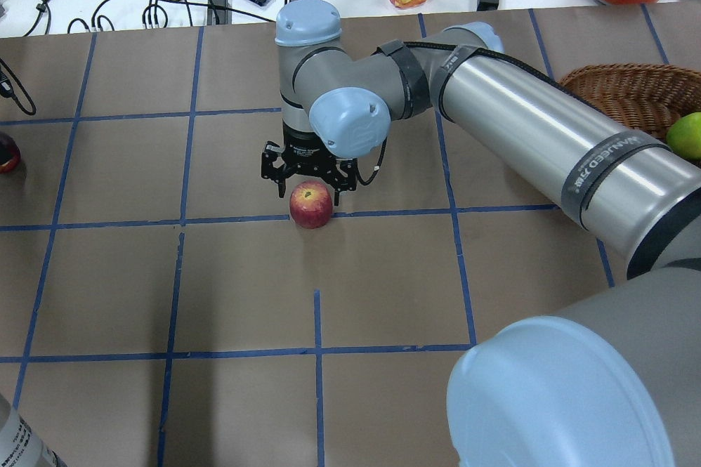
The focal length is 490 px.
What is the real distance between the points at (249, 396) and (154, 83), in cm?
66.7
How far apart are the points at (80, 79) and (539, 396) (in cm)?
108.4
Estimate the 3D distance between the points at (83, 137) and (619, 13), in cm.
114.5
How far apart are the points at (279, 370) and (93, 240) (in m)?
0.416
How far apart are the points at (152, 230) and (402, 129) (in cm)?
50.9
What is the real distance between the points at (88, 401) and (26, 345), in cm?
15.2
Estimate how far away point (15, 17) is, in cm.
124.7
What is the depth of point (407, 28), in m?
1.051
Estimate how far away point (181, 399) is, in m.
0.767
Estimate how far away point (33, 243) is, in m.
0.896
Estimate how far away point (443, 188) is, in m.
0.896
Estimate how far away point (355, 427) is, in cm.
73.6
